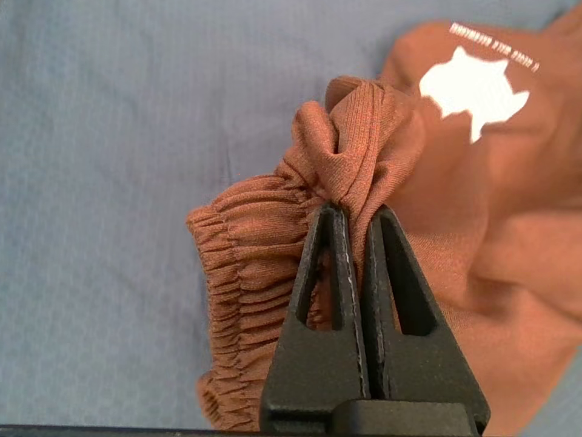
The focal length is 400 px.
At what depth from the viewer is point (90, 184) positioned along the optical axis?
0.761 feet

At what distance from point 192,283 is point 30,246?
3.39 inches

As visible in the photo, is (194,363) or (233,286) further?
(194,363)

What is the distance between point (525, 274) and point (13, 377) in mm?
275

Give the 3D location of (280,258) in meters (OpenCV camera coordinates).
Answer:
(-0.004, 0.015, 0.152)

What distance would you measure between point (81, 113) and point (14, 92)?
0.128 feet

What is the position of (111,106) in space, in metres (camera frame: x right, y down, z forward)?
(-0.110, -0.069, 0.250)

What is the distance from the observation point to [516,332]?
0.651 ft

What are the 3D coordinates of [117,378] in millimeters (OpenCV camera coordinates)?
(-87, 81, 202)

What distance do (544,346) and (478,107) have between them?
0.496 feet

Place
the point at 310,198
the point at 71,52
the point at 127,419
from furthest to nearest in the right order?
1. the point at 71,52
2. the point at 127,419
3. the point at 310,198

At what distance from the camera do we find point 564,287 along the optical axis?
218 millimetres

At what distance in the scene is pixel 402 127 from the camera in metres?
0.15

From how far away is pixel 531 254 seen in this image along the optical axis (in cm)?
22.0

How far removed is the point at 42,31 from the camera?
0.844 feet

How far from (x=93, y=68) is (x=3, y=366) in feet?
0.58

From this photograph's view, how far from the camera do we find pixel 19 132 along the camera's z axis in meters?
0.23

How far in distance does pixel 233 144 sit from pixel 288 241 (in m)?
0.12

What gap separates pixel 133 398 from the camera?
201 mm

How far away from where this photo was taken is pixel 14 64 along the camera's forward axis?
24.8 centimetres

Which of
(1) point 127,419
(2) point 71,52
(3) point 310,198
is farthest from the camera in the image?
(2) point 71,52

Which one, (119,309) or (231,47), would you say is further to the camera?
(231,47)

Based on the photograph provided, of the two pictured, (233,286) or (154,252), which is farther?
(154,252)
